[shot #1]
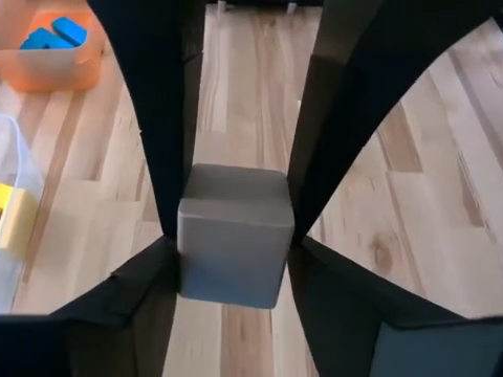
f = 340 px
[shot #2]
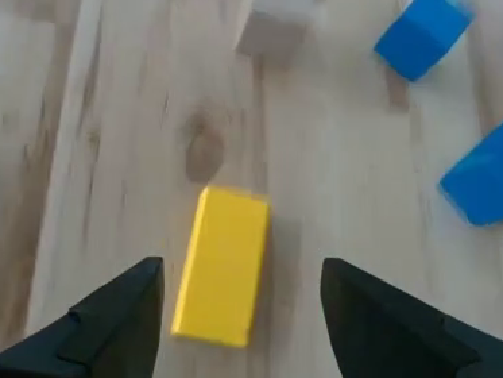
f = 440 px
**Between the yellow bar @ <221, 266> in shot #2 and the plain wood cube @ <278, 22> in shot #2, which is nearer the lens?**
yellow bar

